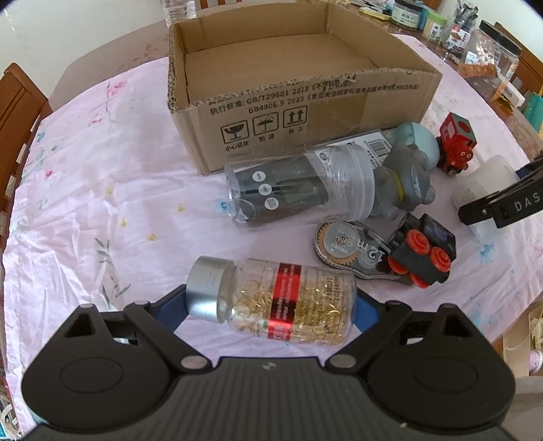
camera-to-capsule bottle @ x=288, y=302 distance - 120 mm
depth of the surface at x=416, y=136 - 205 mm
the surface at x=214, y=187 distance from lens - 208 mm
